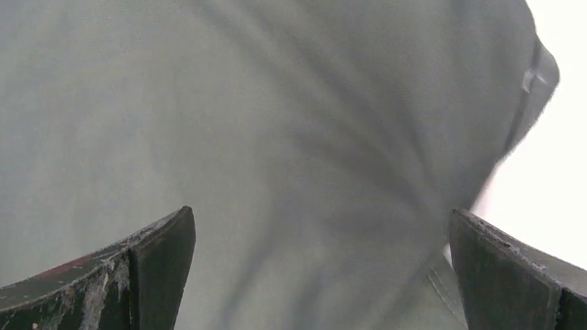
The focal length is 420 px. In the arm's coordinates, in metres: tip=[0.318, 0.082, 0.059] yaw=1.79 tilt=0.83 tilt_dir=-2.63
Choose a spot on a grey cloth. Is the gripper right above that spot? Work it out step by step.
Grey cloth: at (260, 72)
Where the gripper would land: (351, 197)
Gap right in the image ≈ -0.043 m
Gap up in the image ≈ 0.056 m
Image right, in the arm's axes = (cos(yaw), sin(yaw)) = (cos(1.79), sin(1.79)) = (-0.217, 0.976)
Image up, in the arm's axes = (-sin(yaw), cos(yaw)) = (-0.976, -0.217)
Move = gap right · image right + gap up · image up = -0.043 · (-0.217, 0.976) + 0.056 · (-0.976, -0.217) = (-0.045, -0.054) m
New position = tip + move = (0.318, 0.082) + (-0.045, -0.054) = (0.273, 0.028) m
Length of the move = √((-0.045)² + (-0.054)²) = 0.070 m
Lined up (within 0.02 m)? 0.070 ≥ 0.02, so no
